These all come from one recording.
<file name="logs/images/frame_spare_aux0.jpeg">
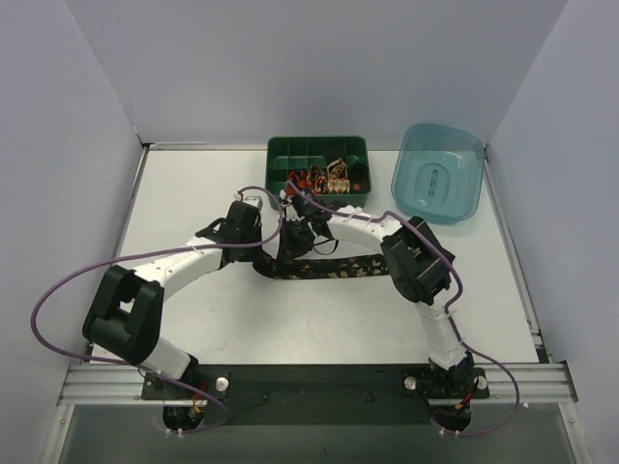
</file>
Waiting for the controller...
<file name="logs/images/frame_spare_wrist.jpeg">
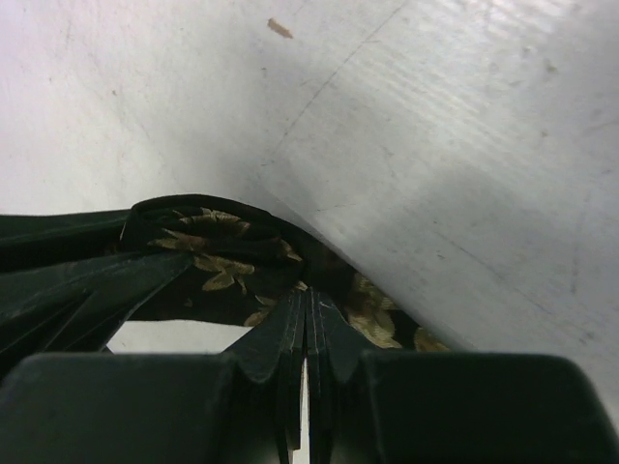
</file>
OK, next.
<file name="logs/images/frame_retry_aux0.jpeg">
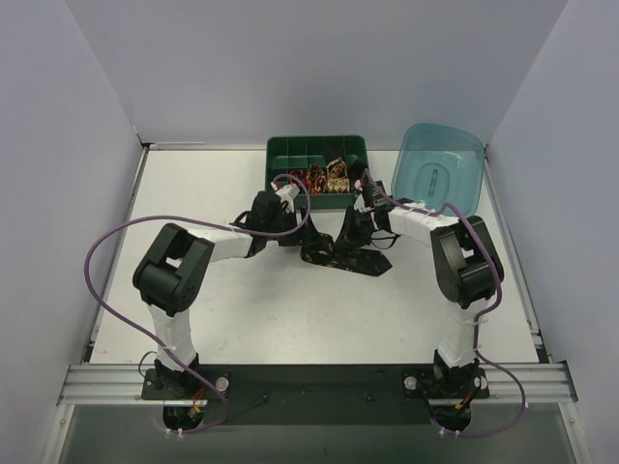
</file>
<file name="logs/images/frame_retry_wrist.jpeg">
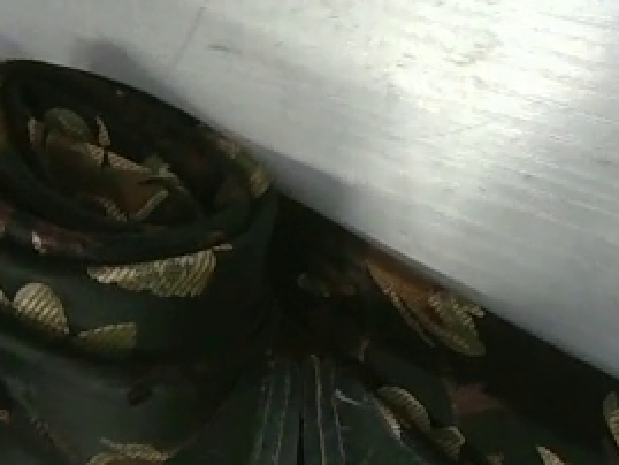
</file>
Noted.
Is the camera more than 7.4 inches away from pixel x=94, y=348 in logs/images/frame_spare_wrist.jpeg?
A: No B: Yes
A: No
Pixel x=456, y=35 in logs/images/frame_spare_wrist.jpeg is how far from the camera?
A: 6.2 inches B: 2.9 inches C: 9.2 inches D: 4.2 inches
D: 4.2 inches
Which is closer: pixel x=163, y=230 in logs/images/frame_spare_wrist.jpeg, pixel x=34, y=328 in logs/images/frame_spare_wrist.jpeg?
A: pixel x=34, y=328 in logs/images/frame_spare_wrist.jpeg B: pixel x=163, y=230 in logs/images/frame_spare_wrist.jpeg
A: pixel x=34, y=328 in logs/images/frame_spare_wrist.jpeg
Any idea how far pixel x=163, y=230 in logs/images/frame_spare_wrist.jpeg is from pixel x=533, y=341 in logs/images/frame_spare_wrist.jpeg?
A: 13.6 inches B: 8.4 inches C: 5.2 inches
C: 5.2 inches
